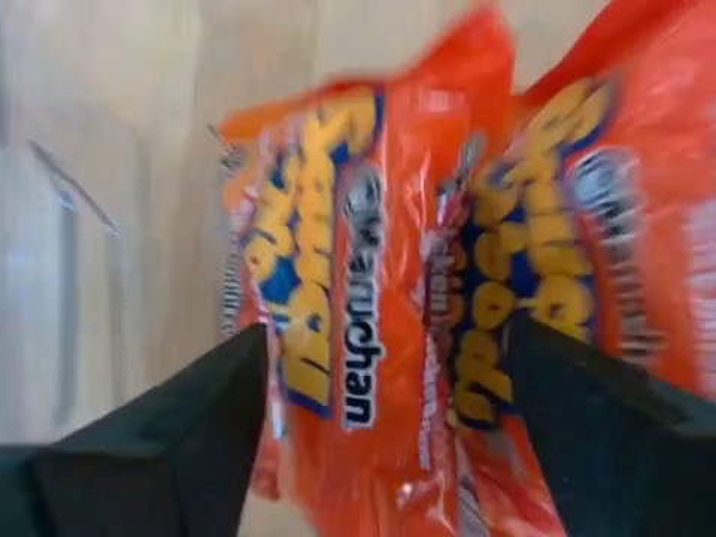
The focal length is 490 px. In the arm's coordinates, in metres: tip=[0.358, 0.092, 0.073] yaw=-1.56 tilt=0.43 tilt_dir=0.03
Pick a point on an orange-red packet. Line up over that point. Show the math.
Orange-red packet: pixel (336, 299)
Going straight down, the gripper lands at: (380, 353)
Error right in the picture ≈ -0.010 m
Error up in the picture ≈ 0.012 m
Picture right, in the arm's axes = (cos(yaw), sin(yaw)) = (cos(-1.56), sin(-1.56)) = (0.011, -1.000)
Picture up, in the arm's axes = (-sin(yaw), cos(yaw)) = (1.000, 0.011)
Move = error right * picture right + error up * picture up = -0.010 * (0.011, -1.000) + 0.012 * (1.000, 0.011) = (0.012, 0.010) m
Goal = tip + move = (0.358, 0.092) + (0.012, 0.010) = (0.370, 0.102) m
Distance to move = sqrt(0.012^2 + 0.010^2) = 0.016 m
Lined up before the move (within 0.02 m)? 0.016 < 0.02, so yes
